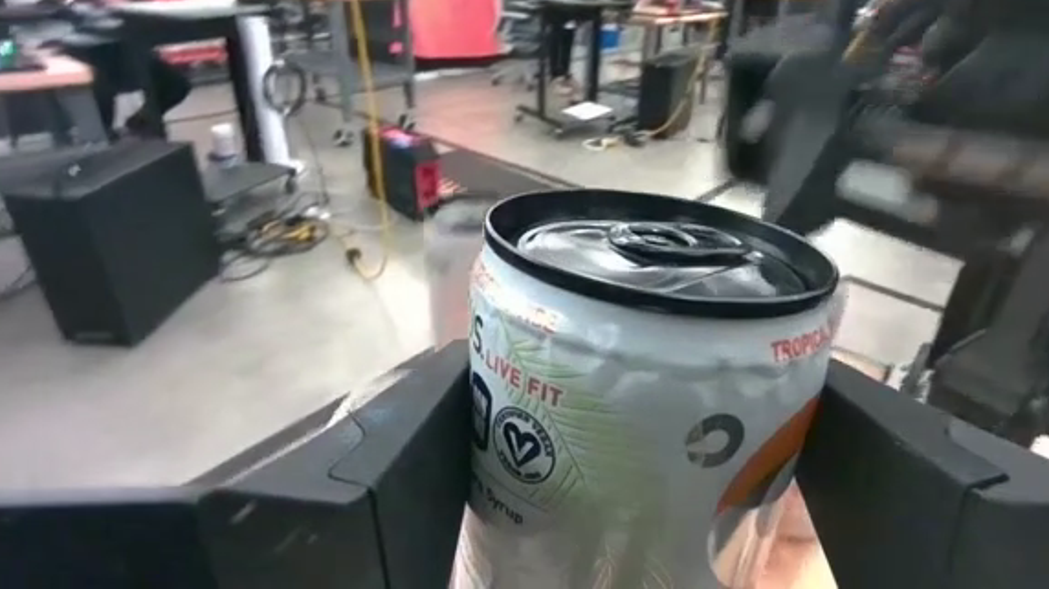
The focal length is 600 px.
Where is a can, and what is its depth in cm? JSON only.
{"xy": [657, 307], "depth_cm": 6.9}
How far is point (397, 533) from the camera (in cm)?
6.6
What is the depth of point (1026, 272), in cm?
51.8
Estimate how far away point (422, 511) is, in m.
0.07
